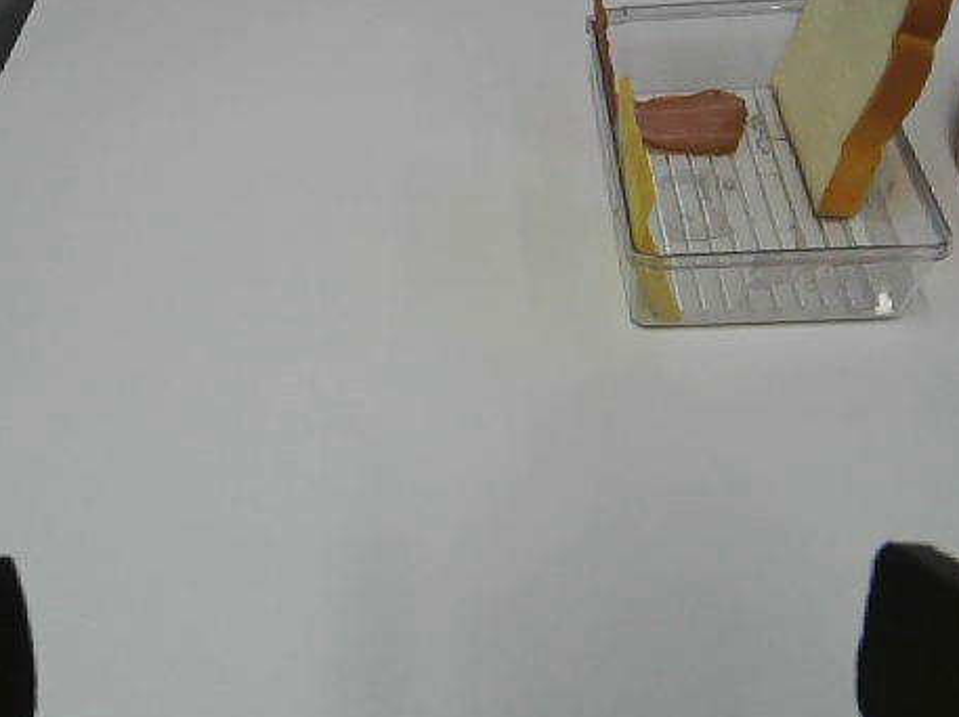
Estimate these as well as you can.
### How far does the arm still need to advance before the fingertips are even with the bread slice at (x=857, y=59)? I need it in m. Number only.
0.383

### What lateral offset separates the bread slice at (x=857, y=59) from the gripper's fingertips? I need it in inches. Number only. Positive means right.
+7.6

